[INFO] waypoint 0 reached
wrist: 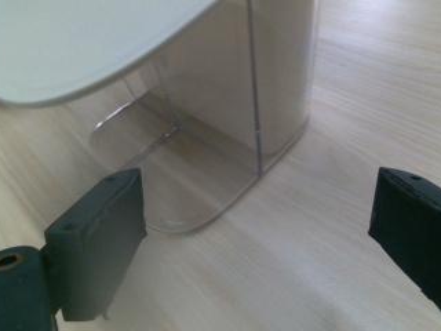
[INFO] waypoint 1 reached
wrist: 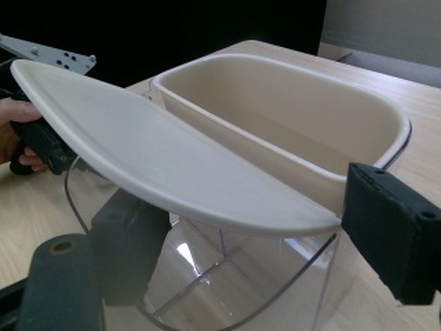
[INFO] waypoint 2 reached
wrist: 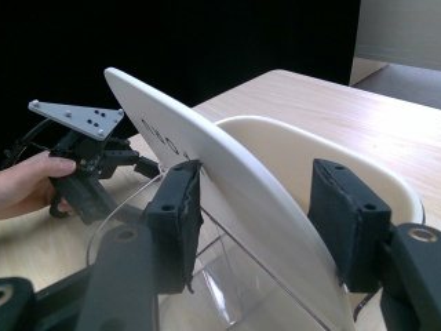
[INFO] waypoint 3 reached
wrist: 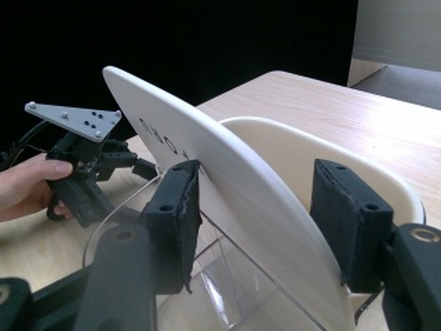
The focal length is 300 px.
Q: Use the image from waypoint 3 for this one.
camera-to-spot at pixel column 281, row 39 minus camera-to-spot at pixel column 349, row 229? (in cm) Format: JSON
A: {"answer_cm": 107.7}
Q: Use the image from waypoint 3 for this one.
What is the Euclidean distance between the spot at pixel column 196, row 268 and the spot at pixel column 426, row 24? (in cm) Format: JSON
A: {"answer_cm": 171.0}
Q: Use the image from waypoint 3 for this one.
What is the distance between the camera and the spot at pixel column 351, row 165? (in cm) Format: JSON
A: {"answer_cm": 17.2}
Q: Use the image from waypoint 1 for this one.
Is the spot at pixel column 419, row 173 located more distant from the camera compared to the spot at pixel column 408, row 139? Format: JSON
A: {"answer": true}
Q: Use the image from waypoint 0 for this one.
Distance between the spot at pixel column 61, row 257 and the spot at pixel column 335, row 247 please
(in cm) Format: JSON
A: {"answer_cm": 14.0}
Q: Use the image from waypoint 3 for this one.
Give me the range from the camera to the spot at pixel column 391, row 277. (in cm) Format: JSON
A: {"answer_cm": 6.8}
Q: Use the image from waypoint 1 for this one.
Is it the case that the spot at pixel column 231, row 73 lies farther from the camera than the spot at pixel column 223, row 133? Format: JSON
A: {"answer": true}
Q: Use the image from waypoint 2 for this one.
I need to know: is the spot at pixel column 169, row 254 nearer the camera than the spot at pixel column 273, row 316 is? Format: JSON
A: {"answer": true}
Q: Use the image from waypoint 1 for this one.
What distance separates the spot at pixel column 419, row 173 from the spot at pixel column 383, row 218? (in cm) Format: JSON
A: {"answer_cm": 28.1}
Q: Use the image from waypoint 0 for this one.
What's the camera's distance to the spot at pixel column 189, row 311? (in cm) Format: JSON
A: {"answer_cm": 15.4}
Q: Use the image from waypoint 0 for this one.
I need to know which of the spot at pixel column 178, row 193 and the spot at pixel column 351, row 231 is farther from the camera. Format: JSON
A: {"answer": "spot at pixel column 178, row 193"}
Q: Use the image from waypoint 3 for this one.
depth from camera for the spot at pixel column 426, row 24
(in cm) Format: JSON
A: {"answer_cm": 141.2}
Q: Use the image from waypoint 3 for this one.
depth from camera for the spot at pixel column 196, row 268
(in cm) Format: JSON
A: {"answer_cm": 29.9}
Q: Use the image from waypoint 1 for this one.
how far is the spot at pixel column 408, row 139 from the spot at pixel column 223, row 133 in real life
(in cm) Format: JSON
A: {"answer_cm": 8.9}
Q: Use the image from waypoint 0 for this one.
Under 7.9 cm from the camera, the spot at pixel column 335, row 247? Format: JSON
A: {"answer": false}
